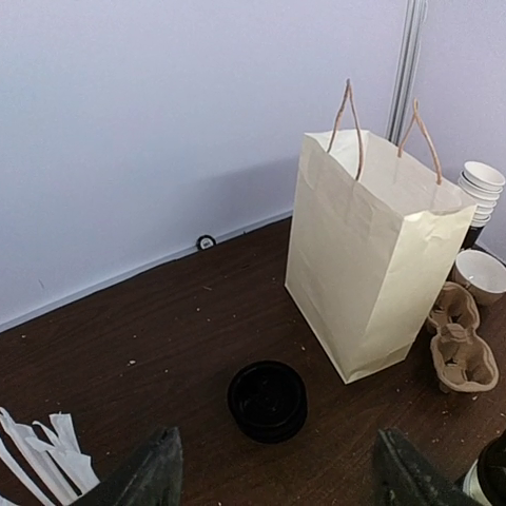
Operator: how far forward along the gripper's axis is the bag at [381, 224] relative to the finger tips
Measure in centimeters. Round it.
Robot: ~24 centimeters
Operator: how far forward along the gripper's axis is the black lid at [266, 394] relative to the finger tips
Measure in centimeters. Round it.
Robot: ~24 centimeters
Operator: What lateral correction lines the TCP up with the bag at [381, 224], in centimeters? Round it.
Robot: Right 10 centimeters
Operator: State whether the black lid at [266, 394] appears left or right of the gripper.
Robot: Left
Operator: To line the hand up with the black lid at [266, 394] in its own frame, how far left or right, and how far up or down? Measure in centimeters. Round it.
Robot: Left 1 centimeter, then down 22 centimeters
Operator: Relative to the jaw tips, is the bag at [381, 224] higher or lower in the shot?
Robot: Higher
